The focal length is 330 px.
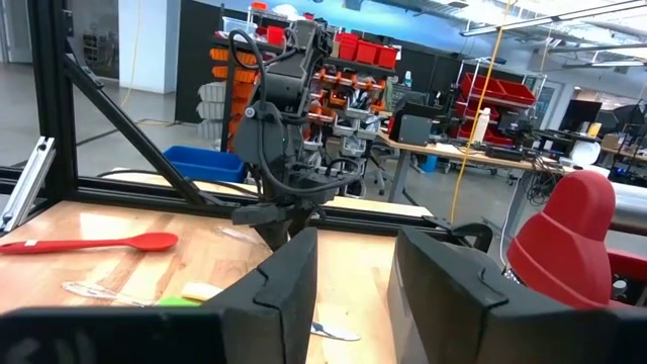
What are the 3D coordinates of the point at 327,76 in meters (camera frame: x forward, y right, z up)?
(2.095, 0.009, 0.692)

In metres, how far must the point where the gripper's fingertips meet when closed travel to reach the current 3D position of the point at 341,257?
0.442

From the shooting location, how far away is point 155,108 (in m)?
4.295

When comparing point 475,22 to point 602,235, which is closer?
point 602,235

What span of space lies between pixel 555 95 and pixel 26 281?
6.064m

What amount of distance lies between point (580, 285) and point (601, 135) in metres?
5.637

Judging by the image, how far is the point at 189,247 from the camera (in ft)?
1.599

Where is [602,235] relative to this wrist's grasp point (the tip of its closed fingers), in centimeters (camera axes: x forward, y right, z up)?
(5.1, 12.6, -0.6)

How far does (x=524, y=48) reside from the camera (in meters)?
4.799

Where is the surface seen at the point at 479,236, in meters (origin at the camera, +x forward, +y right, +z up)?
(0.662, 0.312, -0.105)

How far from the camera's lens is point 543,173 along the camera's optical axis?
2426 millimetres

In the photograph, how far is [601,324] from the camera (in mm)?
36

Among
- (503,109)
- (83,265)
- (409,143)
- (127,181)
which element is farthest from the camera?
(503,109)

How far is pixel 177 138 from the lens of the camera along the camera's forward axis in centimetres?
354.4

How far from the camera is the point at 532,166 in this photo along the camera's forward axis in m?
2.396

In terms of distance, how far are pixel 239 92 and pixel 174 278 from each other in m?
2.234

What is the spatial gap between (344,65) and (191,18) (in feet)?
8.273

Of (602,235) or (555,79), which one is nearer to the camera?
(602,235)

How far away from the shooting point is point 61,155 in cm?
52.3

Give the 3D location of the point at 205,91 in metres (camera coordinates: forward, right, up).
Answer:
(2.494, -0.916, 0.711)

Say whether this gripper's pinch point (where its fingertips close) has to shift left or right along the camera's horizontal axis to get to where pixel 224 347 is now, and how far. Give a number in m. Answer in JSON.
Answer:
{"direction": "left", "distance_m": 0.022}

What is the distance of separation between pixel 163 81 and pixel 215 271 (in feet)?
16.406

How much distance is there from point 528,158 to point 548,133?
202.2 cm

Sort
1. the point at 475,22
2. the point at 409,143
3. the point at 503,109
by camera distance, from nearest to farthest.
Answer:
the point at 409,143
the point at 503,109
the point at 475,22

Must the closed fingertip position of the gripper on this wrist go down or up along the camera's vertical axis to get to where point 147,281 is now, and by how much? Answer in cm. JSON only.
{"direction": "down", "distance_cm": 10.1}

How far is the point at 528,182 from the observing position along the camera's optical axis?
2699 mm

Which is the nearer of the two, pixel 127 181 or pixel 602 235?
pixel 602 235
